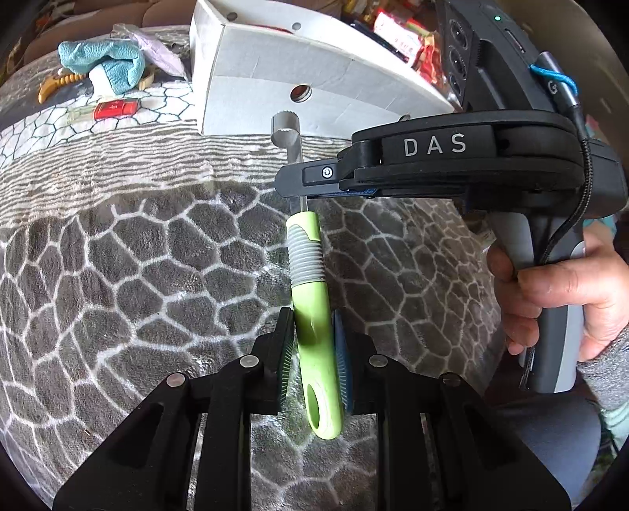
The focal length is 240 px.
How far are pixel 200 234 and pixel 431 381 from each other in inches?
5.44

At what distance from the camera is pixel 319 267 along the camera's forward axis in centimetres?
11.9

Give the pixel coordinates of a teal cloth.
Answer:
[106, 67]

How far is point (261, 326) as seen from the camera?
4.92 inches

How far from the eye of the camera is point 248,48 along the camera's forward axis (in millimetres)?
117

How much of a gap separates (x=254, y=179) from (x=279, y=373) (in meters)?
0.141

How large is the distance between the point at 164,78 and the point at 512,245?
1.157 ft

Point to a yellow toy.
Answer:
(53,87)

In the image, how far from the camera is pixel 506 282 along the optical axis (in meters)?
0.087

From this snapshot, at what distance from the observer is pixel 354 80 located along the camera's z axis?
6.93 inches

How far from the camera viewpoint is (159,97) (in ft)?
0.568

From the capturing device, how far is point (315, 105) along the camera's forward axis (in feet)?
0.631

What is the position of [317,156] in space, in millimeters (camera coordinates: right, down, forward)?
(4, -92, 218)

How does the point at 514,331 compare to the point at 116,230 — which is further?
the point at 116,230

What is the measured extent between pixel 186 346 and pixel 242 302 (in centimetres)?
4.0

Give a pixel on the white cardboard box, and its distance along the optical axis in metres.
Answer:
(275, 79), 0.151 metres

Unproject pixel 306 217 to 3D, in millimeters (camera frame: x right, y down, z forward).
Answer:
(-3, -19, 125)

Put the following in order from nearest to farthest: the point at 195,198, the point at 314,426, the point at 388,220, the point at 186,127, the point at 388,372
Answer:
the point at 388,372 → the point at 314,426 → the point at 195,198 → the point at 186,127 → the point at 388,220

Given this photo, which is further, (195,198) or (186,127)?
(186,127)

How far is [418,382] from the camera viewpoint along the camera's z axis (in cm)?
6.7

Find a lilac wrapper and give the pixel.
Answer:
[157, 51]
